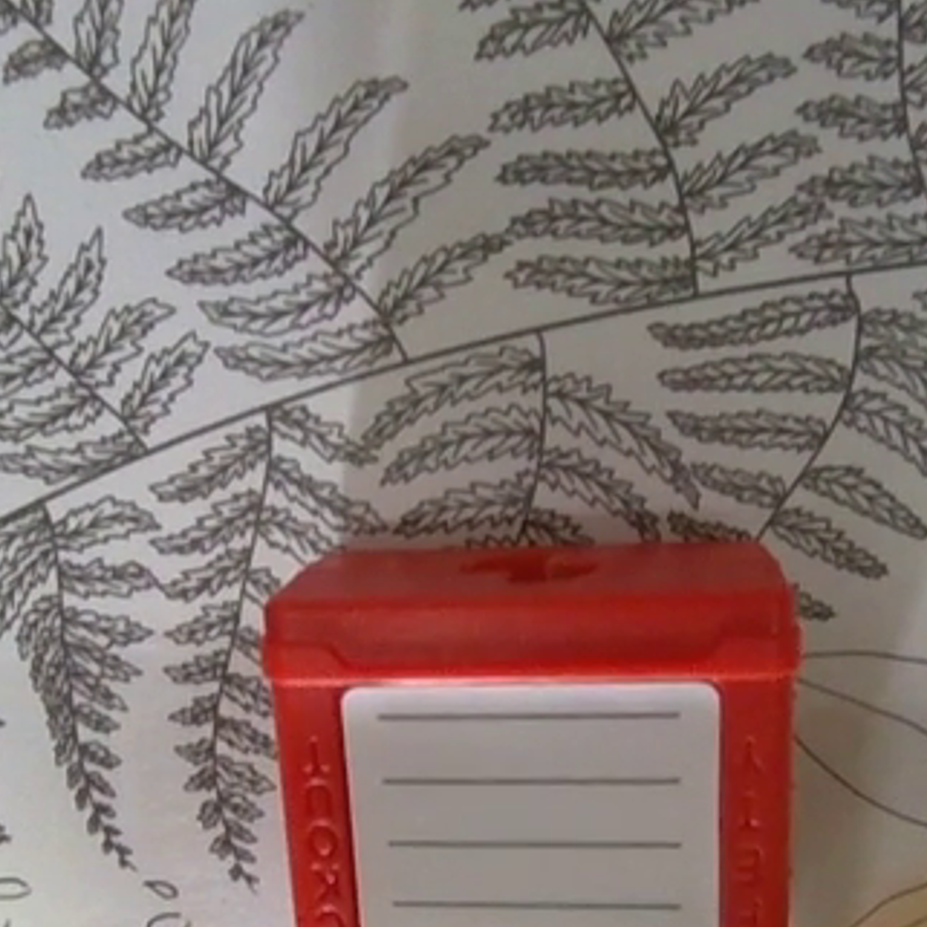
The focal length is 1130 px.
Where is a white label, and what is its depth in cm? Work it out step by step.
Pixel: (535, 821)
Edge pixels: (356, 872), (717, 872)
Apparent size = 717 − 356 = 361 px
True size ≈ 2.7 cm
Distance = focal length × true size ÷ apparent size = 1130 × 2.7 ÷ 361 = 8.5 cm
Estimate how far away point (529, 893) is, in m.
0.085
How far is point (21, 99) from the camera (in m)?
0.094
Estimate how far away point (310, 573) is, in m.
0.091
